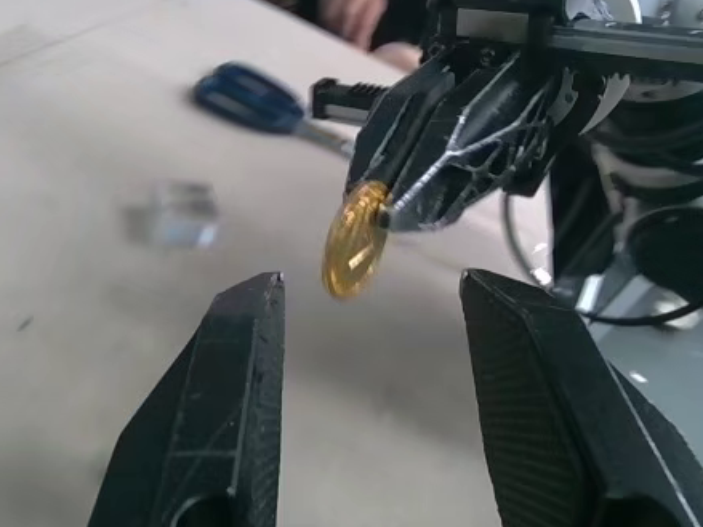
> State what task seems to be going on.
One robotic gripper seems to be handing a gold coin to another.
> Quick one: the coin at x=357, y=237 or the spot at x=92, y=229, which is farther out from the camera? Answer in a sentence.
Checking the spot at x=92, y=229 against the coin at x=357, y=237, the farther from the camera turns out to be the spot at x=92, y=229.
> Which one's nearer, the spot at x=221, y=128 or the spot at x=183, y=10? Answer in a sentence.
Of the spot at x=183, y=10 and the spot at x=221, y=128, the one nearer the lens is the spot at x=221, y=128.
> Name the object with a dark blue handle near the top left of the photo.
A screwdriver-like hand tool
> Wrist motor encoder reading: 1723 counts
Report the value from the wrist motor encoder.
The wrist motor encoder reads 1723 counts.
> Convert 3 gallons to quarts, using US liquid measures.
3 US gallons is equal to 12 US quarts.
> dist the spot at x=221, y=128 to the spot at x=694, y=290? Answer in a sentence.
The spot at x=694, y=290 lies at a distance from the spot at x=221, y=128 of about 30.0 cm.
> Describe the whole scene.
Two black gripper jaws are open in the foreground above a pale tabletop, while another dark robotic gripper holds a shiny gold disc that looks like a coin. A blue-handled tool and a small clear block lie on the table. Part of a person's hand is visible at the top, and there are cables and machinery on the right.
